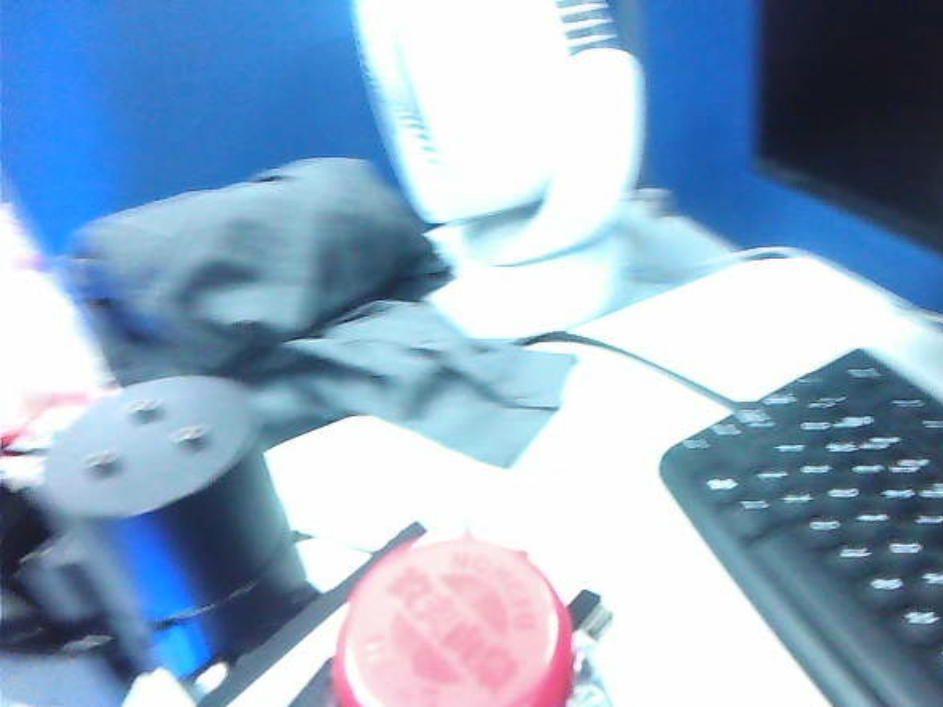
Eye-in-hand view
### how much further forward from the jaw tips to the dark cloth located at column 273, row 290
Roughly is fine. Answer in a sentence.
Along where the gripper points, the separation between its tips and the dark cloth located at column 273, row 290 is 384 millimetres.

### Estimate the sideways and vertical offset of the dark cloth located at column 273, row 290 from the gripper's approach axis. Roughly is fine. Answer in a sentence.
The in-plane displacement from the gripper axis to the dark cloth located at column 273, row 290 amounts to 166 millimetres to the left and 121 millimetres down.

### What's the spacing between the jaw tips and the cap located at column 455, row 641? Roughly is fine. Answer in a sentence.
The cap located at column 455, row 641 sits 3 millimetres from the gripper's fingertips.

